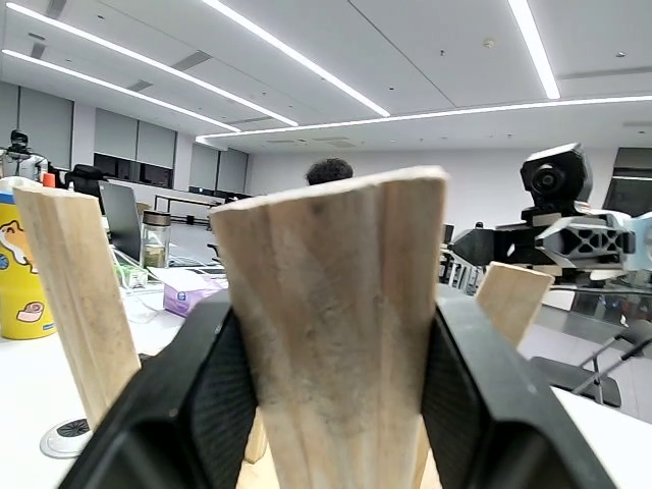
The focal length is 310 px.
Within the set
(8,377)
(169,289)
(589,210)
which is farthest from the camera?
(169,289)

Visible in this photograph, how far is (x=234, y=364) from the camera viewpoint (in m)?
0.068

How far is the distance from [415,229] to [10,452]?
0.367 metres

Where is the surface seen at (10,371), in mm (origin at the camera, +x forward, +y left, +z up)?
(339, 361, -117)

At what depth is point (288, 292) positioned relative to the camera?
0.214 feet

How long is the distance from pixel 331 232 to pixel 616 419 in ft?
2.083

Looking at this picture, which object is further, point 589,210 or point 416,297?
point 589,210

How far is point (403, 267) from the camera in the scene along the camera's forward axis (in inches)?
2.47

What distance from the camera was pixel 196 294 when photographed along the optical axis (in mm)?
585

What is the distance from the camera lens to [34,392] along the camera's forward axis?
1.027 ft

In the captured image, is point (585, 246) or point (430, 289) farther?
point (585, 246)

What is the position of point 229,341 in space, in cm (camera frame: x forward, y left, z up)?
(6.6, 2.2, -1.6)

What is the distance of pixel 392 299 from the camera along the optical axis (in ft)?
0.212

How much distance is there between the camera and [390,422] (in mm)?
76

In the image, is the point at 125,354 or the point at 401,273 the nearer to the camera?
the point at 401,273

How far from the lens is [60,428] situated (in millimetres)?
275

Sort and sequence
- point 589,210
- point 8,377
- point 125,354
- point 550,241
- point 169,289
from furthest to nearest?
point 169,289 > point 8,377 > point 589,210 > point 550,241 > point 125,354

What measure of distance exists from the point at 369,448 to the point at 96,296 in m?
0.123

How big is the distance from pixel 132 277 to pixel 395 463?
782 mm

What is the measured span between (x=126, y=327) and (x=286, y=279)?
0.116m

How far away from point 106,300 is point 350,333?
0.119m

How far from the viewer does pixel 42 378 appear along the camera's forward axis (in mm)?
339

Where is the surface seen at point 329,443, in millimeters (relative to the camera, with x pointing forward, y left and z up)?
(78, 1, -45)
